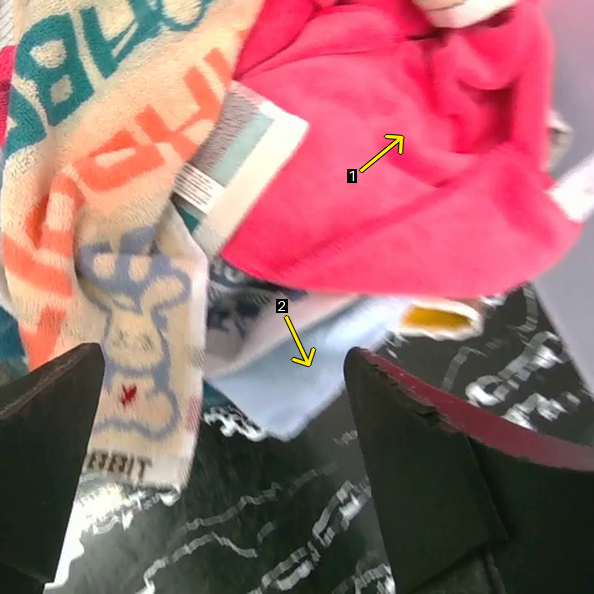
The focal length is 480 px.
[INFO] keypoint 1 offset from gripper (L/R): 0.094 m to the right.
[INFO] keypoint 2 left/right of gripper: Right.
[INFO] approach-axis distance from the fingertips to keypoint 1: 0.155 m.
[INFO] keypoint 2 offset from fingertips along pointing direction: 0.047 m.
